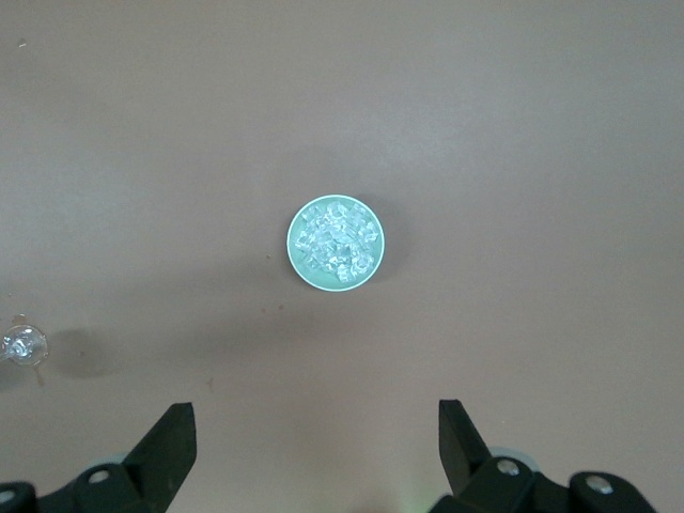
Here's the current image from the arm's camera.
Judging by eye, the ice near 336,243 is 59.6 centimetres from the camera.
Judging by eye, the spot at pixel 150,255 is 62.9 centimetres from the camera.
The depth of the spot at pixel 90,422 is 67.7 centimetres.
The ice near 336,243 and the spot at pixel 233,151 sit about 20.1 centimetres from each other.
